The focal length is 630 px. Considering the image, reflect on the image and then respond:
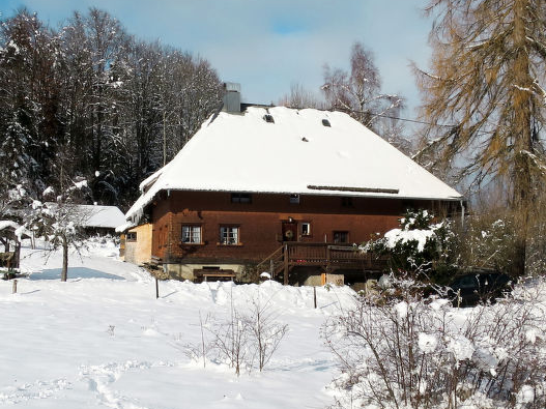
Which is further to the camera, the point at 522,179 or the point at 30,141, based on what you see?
the point at 30,141

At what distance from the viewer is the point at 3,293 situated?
1773 cm

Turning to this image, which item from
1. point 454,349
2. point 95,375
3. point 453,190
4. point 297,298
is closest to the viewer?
point 454,349

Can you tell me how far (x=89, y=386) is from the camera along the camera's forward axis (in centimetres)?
702

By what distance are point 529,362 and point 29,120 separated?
45031 mm

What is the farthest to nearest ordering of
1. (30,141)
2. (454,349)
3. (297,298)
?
(30,141)
(297,298)
(454,349)

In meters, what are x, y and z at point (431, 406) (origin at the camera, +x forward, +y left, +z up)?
(6.34, -1.60, -2.04)

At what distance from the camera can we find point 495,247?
27.0m

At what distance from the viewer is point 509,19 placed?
20623 millimetres

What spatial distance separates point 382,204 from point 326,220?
110 inches

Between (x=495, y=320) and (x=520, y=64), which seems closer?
(x=495, y=320)

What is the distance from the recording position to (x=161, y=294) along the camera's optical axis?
19112mm

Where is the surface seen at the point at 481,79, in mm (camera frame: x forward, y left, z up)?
(20957, -7045, 4238)

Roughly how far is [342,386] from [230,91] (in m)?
25.5

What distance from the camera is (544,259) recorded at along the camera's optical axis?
108 ft

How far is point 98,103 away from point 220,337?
4056 centimetres

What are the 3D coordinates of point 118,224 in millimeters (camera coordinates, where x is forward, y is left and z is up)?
(45204, 11091, -1409)

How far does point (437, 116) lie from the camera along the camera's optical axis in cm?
2152

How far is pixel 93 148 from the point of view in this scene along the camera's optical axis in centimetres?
4884

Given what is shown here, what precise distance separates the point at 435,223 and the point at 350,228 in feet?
23.3

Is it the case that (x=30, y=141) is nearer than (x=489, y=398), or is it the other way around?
(x=489, y=398)

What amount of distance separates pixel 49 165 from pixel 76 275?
968 inches

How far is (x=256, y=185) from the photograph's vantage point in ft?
86.3
